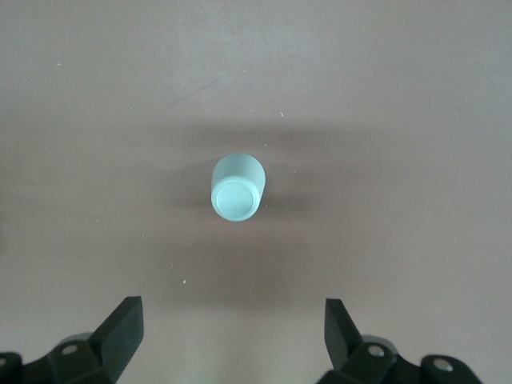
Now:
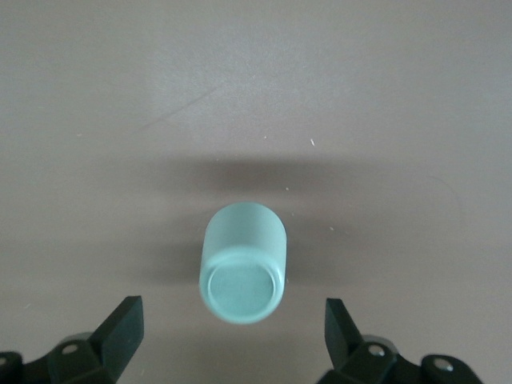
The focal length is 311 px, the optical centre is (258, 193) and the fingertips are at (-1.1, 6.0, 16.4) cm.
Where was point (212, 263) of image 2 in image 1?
[218, 185]
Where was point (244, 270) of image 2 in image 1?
[237, 189]
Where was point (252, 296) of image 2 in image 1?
[241, 204]
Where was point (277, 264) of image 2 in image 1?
[256, 187]
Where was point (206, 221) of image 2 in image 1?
[213, 165]
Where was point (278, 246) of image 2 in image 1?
[258, 178]
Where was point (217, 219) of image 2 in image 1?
[220, 163]
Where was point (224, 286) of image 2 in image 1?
[224, 198]
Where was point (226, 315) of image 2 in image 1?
[225, 216]
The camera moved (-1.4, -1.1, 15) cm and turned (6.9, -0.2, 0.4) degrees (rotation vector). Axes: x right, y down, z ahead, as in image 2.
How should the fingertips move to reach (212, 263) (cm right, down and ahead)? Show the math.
In image 1: (218, 185)
Lens distortion: small
With the camera's turn undone = (218, 185) rotated by (-6.9, 0.2, -0.4) degrees = (219, 223)
Disparity in y = 223 − 263 = -40 px
Pixels from centre = 223 − 193 = 30 px
Depth = (focal length × move down − pixels from centre × move ahead) ÷ disparity = (311 × (-1.1) − 30 × 15) ÷ (-40) = (-342.1 − 450) ÷ (-40) = -792.1 ÷ (-40) = 19.8 cm
Right of the camera = (x − centre x) × depth ÷ focal length = (212 − 258) × 19.8 ÷ 311 = -2.9 cm
Down from the camera = (y − centre y) × depth ÷ focal length = (263 − 193) × 19.8 ÷ 311 = 4.5 cm
From the fingertips = (right, down, depth) − fingertips = (-2.9, 4.5, 19.8) − (-1.1, 6.0, 16.4) = (-1.8, -1.5, 3.4) cm
Between the fingers? no
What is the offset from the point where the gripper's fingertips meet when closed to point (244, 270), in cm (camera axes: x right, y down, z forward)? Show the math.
In image 1: (237, 189)
Lens distortion: small
With the camera's turn undone = (237, 189) rotated by (-6.9, 0.2, -0.4) degrees = (238, 227)
Disparity in y = 227 − 270 = -43 px
Pixels from centre = 227 − 193 = 34 px
Depth = (focal length × move down − pixels from centre × move ahead) ÷ disparity = (311 × (-1.1) − 34 × 15) ÷ (-43) = (-342.1 − 510) ÷ (-43) = -852.1 ÷ (-43) = 19.8 cm
Right of the camera = (x − centre x) × depth ÷ focal length = (244 − 258) × 19.8 ÷ 311 = -0.9 cm
Down from the camera = (y − centre y) × depth ÷ focal length = (270 − 193) × 19.8 ÷ 311 = 4.9 cm
From the fingertips = (right, down, depth) − fingertips = (-0.9, 4.9, 19.8) − (-1.1, 6.0, 16.4) = (0.2, -1.1, 3.4) cm
Between the fingers? no
